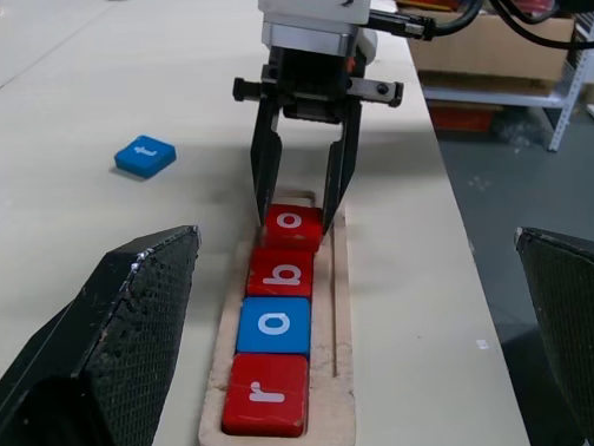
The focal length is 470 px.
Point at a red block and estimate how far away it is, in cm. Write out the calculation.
Location: (266, 393)
Edges: (263, 436), (266, 354)
Apparent size = √((266 - 263)² + (436 - 354)²) = 82 px
Physical size ≈ 3.3 cm
Depth = focal length × physical size / apparent size = 470 × 3.3 / 82 = 18.9 cm
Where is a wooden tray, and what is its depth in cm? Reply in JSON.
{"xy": [328, 440], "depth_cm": 17.4}
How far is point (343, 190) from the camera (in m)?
0.258
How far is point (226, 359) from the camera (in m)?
0.199
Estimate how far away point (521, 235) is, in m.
0.101
